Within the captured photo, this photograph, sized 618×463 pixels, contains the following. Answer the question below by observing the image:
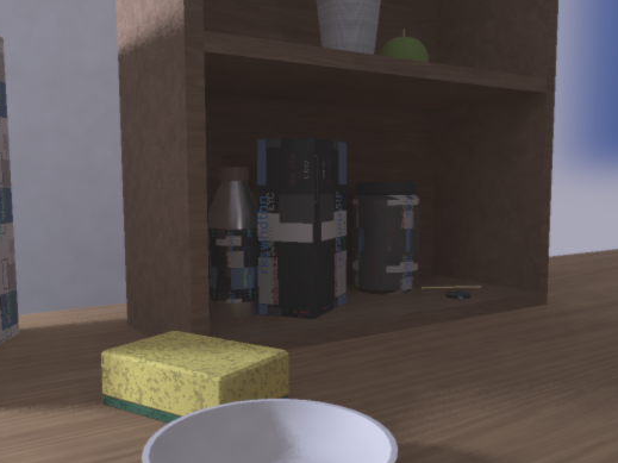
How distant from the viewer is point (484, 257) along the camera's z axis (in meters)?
0.788

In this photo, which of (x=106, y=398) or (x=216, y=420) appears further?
(x=106, y=398)

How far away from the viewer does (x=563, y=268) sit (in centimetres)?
103.3

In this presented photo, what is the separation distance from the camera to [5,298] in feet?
1.851

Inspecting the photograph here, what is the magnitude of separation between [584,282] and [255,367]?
0.675m

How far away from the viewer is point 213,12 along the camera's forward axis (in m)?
0.662

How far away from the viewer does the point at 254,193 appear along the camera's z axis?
27.68 inches

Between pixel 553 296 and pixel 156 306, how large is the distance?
1.654 ft

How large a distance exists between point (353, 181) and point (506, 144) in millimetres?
194

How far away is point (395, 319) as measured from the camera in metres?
0.600

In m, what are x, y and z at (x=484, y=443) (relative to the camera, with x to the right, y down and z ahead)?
(0.099, 0.120, 0.340)

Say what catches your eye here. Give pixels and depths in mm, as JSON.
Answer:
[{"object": "box", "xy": [301, 226], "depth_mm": 580}, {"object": "sponge", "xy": [189, 374], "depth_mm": 355}, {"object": "bowl", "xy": [269, 457], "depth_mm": 314}, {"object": "cup", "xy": [349, 7], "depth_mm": 585}]

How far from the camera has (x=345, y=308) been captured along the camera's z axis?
63.1 centimetres

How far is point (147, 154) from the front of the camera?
0.551 m

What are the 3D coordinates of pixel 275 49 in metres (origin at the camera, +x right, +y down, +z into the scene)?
(-0.028, -0.151, 0.507)

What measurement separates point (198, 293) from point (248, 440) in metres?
0.181
